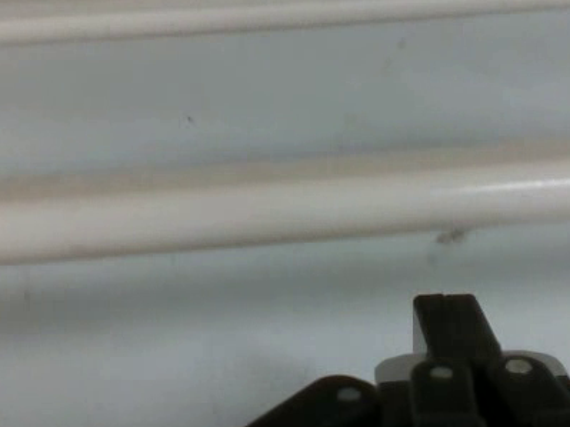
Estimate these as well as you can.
Prompt: At what distance from the camera does the point at x=266, y=40 appear? (in inches) Return JSON.
Response: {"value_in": 13.7}

Prompt: Depth to the point at x=203, y=263, please. (in inches) Return JSON.
Response: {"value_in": 12.4}

Prompt: The point at x=392, y=347 — depth? (in inches) Return JSON.
Response: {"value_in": 11.7}

